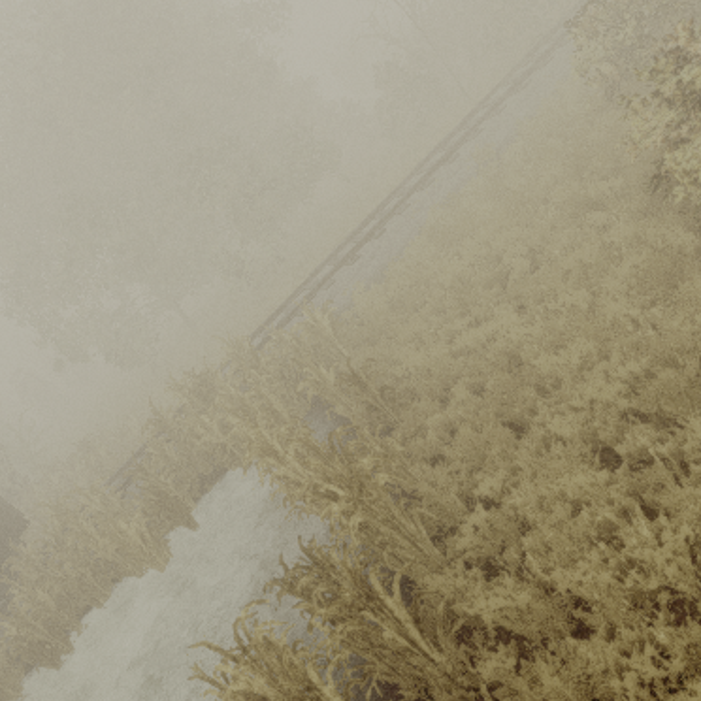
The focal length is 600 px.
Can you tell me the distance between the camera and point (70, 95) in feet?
75.0

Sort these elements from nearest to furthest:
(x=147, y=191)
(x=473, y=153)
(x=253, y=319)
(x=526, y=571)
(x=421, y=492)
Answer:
1. (x=526, y=571)
2. (x=421, y=492)
3. (x=473, y=153)
4. (x=253, y=319)
5. (x=147, y=191)

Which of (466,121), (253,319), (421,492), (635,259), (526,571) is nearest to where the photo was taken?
(526,571)

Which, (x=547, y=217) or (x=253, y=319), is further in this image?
(x=253, y=319)

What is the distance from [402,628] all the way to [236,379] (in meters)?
9.44

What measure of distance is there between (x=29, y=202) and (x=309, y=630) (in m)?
26.6

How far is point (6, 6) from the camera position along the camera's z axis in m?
26.5

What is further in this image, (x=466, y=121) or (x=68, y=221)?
(x=68, y=221)

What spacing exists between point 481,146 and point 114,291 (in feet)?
67.6

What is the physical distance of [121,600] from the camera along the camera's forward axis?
13.0m

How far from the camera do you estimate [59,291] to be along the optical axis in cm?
2684

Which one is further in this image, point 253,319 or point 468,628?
point 253,319

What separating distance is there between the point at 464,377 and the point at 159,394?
18053 millimetres

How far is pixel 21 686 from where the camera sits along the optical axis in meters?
12.7

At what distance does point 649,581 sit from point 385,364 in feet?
20.9

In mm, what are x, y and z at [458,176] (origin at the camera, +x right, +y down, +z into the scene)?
(2858, -4762, 17045)

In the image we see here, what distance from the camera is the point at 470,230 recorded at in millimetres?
13483

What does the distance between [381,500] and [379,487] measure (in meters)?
0.14

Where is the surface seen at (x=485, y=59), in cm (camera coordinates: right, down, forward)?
(593, -1322, 2853)

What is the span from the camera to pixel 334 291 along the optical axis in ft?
54.7

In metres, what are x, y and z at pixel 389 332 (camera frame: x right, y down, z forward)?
(0.73, -0.36, 12.64)
